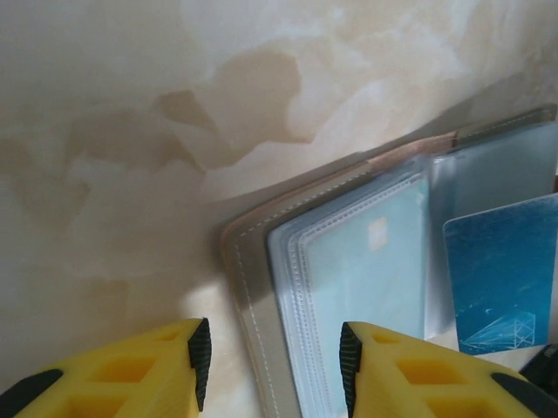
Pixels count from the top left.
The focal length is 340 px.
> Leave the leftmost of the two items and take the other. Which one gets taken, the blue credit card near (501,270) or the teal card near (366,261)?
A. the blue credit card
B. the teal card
A
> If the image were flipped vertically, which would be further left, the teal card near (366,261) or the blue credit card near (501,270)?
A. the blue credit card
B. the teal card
B
